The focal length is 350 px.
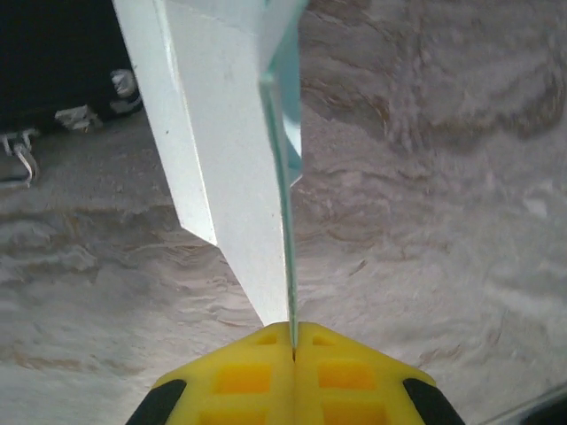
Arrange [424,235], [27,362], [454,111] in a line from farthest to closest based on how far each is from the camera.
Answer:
[454,111], [424,235], [27,362]

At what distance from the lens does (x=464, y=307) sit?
376 millimetres

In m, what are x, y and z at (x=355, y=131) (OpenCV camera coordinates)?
(0.073, -0.087, 0.372)

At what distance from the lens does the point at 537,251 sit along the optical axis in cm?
40.3

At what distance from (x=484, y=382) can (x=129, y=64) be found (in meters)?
0.461

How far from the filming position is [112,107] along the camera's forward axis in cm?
28.5

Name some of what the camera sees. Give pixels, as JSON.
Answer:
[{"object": "card", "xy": [227, 150]}]

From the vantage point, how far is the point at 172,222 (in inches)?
12.73

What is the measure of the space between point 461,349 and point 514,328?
0.072 metres

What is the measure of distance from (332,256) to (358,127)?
0.140m

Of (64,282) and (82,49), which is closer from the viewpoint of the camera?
(82,49)

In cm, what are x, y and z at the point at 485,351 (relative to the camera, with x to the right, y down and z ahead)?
(21.6, 15.1, 37.5)

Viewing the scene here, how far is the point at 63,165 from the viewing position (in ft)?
1.015

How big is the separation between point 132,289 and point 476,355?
0.359 m

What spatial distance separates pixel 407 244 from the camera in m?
0.370

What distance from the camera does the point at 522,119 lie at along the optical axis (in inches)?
16.50

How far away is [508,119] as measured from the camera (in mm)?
415
